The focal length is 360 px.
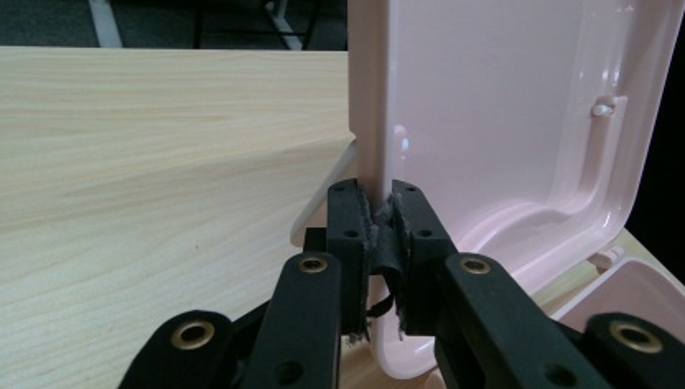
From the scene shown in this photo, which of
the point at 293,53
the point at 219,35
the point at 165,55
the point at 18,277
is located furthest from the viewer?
the point at 219,35

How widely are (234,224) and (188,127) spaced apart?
0.371 feet

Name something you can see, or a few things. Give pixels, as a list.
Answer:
- lid [504, 119]

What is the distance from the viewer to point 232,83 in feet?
1.284

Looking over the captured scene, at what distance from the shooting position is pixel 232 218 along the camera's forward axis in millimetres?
288

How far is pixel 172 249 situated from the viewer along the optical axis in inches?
10.02

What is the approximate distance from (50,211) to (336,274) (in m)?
0.263

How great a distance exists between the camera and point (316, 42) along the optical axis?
5.915 feet

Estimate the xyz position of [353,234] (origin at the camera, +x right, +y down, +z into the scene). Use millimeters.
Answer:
(2, 9, 84)

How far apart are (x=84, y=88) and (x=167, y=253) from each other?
185mm

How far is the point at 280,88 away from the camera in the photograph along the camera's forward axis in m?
0.417

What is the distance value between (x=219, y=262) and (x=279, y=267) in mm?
44

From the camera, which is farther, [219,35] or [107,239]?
[219,35]

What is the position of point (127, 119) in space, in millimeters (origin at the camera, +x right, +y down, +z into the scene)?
(-189, -66, 311)

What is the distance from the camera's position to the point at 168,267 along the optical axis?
0.246 m

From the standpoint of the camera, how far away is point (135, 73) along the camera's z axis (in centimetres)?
35.0

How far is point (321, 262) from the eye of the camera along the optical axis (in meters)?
0.072

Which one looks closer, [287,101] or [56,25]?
[287,101]
